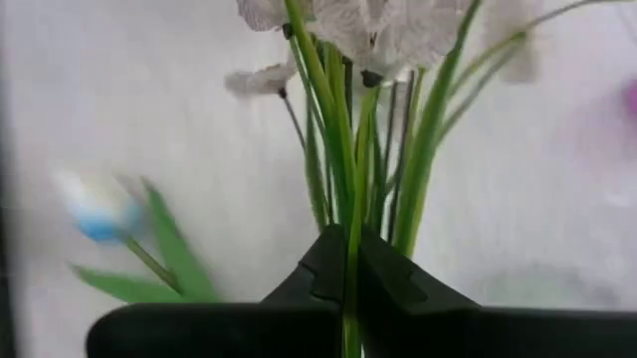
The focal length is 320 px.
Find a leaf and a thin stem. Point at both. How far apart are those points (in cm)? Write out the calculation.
Leaf: pixel (184, 267), depth ≈ 19.5 cm
Thin stem: pixel (153, 265), depth ≈ 18.8 cm
Gap across the image ≈ 1.5 cm
Depth gap = 19.5 − 18.8 = 0.7 cm
Total distance = √(gap across the image² + depth gap²) = √(1.5² + 0.7²) = 1.7 cm
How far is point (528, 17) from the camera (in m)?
0.270
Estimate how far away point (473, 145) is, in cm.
23.7
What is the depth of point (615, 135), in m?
0.252
